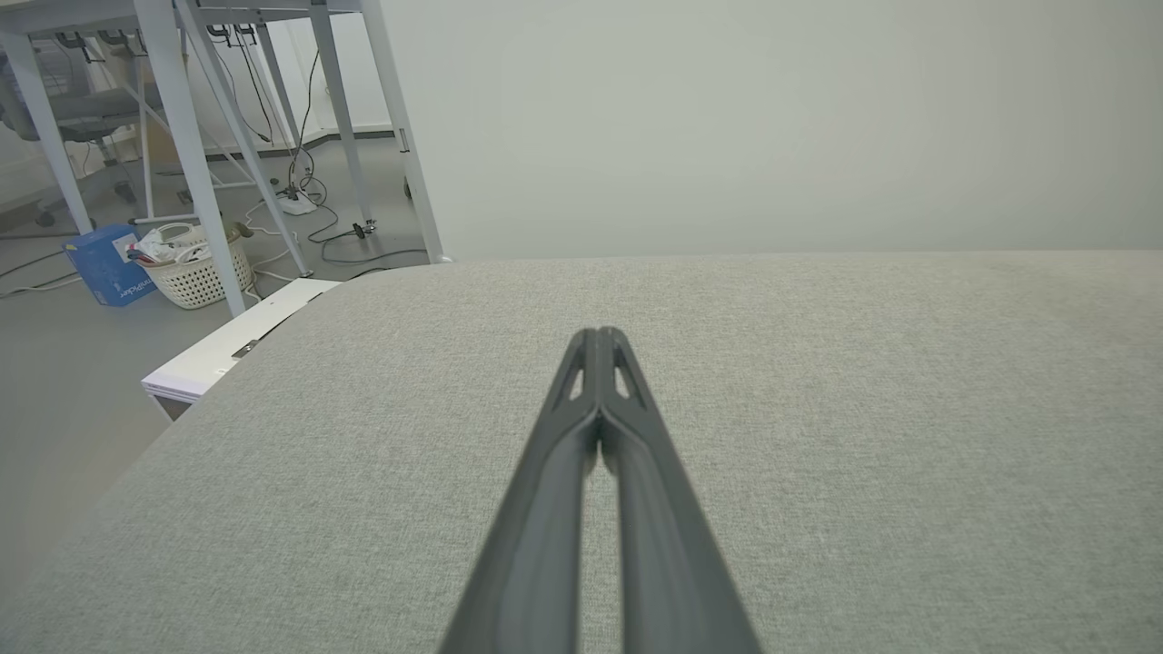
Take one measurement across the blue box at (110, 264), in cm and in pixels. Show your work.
True size ≈ 22.4 cm
Opposite edges: (94, 231), (129, 301)
Size in the image = √((129 − 94)² + (301 − 231)²) = 78 px
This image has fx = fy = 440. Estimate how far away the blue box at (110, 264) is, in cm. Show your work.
Depth = focal length × true size / size in the image = 440 × 22.4 / 78 = 126.4 cm
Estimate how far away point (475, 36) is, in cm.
57.2
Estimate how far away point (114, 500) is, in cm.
26.3
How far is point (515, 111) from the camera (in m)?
0.62
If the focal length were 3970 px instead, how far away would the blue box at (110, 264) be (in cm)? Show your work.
Depth = focal length × true size / size in the image = 3970 × 22.4 / 78 = 1140.1 cm
